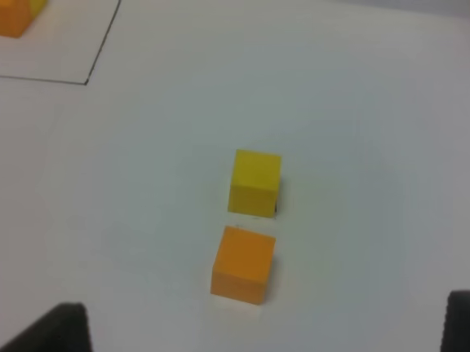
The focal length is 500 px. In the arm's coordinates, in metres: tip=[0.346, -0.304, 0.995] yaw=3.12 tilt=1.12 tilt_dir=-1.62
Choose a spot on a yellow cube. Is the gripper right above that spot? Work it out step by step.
Yellow cube: pixel (254, 183)
Spot straight below the gripper: below the image
Gap right in the image: about 0.023 m
Gap up in the image: about 0.222 m
Image right, in the arm's axes = (cos(yaw), sin(yaw)) = (cos(3.12), sin(3.12)) = (-1.000, 0.022)
Image up, in the arm's axes = (-sin(yaw), cos(yaw)) = (-0.022, -1.000)
Move = gap right * image right + gap up * image up = 0.023 * (-1.000, 0.022) + 0.222 * (-0.022, -1.000) = (-0.028, -0.221) m
Goal = tip + move = (0.346, -0.304) + (-0.028, -0.221) = (0.318, -0.525) m
Length of the move = sqrt((-0.028)^2 + (-0.221)^2) = 0.223 m
Lined up (within 0.02 m)? 0.223 >= 0.02, so no
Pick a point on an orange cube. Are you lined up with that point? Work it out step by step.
Orange cube: pixel (244, 264)
Spot straight below the gripper: below the image
Gap right in the image: about 0.015 m
Gap up in the image: about 0.147 m
Image right, in the arm's axes = (cos(yaw), sin(yaw)) = (cos(3.12), sin(3.12)) = (-1.000, 0.022)
Image up, in the arm's axes = (-sin(yaw), cos(yaw)) = (-0.022, -1.000)
Move = gap right * image right + gap up * image up = 0.015 * (-1.000, 0.022) + 0.147 * (-0.022, -1.000) = (-0.018, -0.147) m
Goal = tip + move = (0.346, -0.304) + (-0.018, -0.147) = (0.328, -0.451) m
Length of the move = sqrt((-0.018)^2 + (-0.147)^2) = 0.148 m
Lined up (within 0.02 m)? 0.148 >= 0.02, so no
